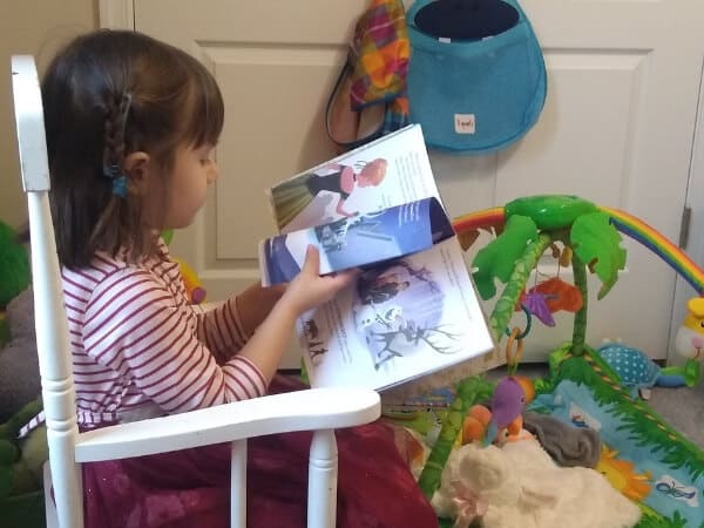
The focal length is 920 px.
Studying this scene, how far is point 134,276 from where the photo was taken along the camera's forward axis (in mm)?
875

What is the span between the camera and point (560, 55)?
1897mm

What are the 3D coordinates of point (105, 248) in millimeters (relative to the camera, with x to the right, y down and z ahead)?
(-240, -15, 888)

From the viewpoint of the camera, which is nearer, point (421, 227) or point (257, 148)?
point (421, 227)

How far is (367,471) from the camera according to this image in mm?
940

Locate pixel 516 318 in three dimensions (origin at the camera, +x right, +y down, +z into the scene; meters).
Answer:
(0.36, 0.12, 2.03)

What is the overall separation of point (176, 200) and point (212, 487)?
0.94 feet

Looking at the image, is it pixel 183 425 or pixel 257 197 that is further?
pixel 257 197

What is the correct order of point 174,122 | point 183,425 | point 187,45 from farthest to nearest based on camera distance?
1. point 187,45
2. point 174,122
3. point 183,425

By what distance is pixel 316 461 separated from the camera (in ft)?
2.55

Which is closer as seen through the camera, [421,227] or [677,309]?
[421,227]

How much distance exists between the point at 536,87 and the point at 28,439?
1.19m

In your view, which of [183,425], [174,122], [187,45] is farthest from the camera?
[187,45]

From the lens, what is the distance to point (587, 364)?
1.70m

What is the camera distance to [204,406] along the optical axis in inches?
34.3

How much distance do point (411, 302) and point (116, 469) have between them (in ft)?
1.08

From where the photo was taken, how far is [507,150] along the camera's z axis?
192 cm

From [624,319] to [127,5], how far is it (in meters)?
1.26

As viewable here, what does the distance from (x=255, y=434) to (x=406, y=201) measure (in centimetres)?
30

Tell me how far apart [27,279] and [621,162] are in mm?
1235

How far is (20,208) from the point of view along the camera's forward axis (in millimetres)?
1827

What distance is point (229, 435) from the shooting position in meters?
0.75

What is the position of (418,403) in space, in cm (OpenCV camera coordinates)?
(11, 24, 159)
